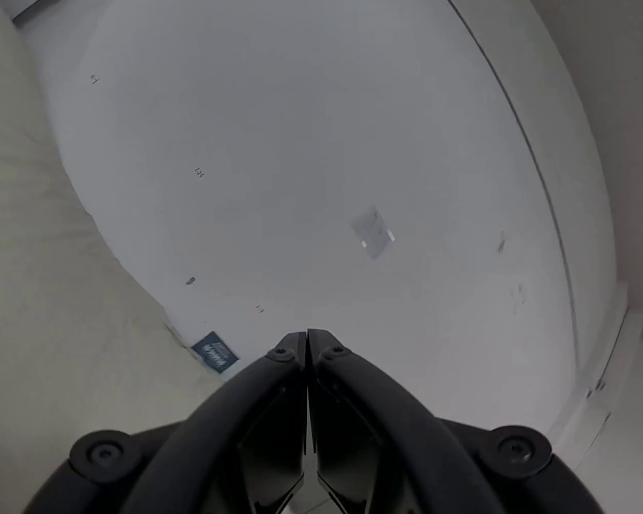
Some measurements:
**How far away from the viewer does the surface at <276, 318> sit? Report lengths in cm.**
127.6 cm

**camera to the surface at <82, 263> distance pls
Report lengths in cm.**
63.7 cm

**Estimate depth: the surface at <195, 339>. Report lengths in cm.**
114.8 cm

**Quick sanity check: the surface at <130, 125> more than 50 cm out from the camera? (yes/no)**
yes

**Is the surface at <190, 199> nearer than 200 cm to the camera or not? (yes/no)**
yes

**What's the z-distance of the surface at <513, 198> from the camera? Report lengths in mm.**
1847 mm

